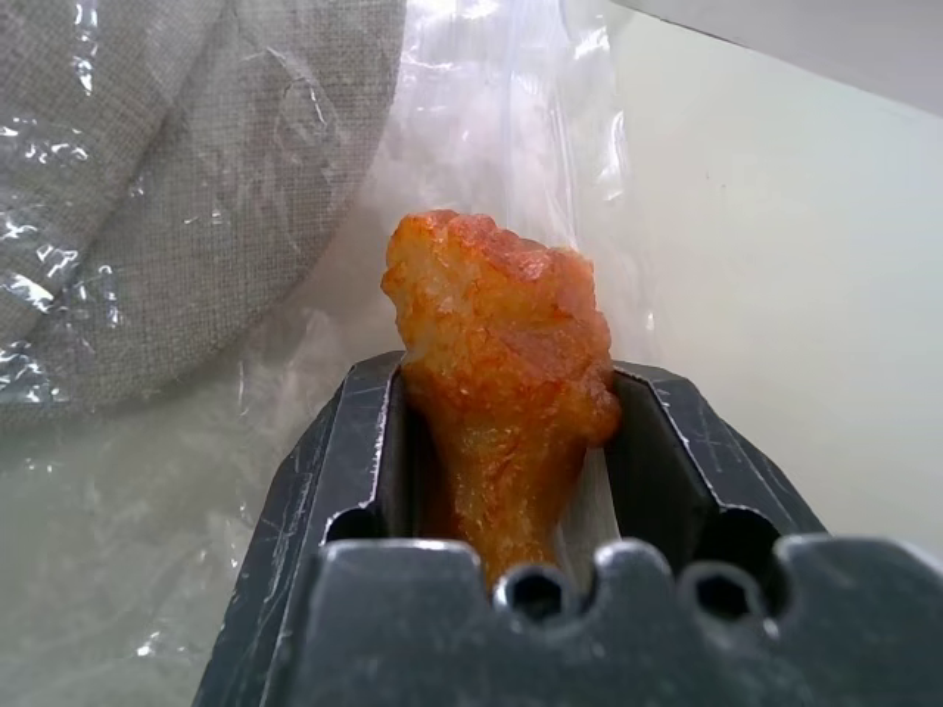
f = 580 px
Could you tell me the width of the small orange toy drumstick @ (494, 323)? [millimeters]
29 millimeters
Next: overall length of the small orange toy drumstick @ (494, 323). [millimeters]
49 millimeters
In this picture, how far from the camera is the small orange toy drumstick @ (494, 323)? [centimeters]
8.2 centimeters
